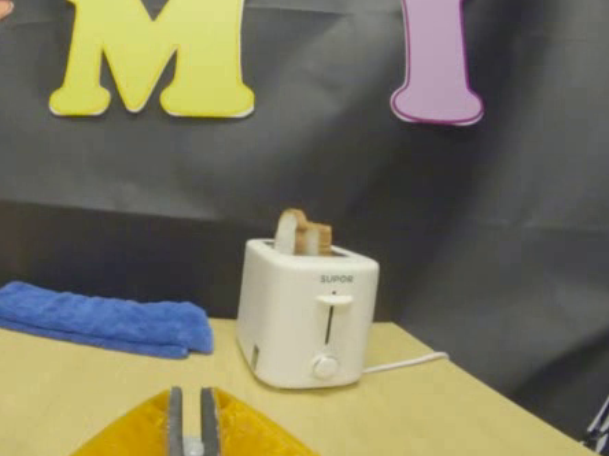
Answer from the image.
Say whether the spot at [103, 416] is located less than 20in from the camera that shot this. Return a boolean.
true

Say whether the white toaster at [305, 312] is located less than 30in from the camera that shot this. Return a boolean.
true

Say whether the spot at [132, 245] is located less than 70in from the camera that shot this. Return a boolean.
true

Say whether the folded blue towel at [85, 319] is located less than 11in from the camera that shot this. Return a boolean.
false

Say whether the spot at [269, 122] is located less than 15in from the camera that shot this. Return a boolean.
false

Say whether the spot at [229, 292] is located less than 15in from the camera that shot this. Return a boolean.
false

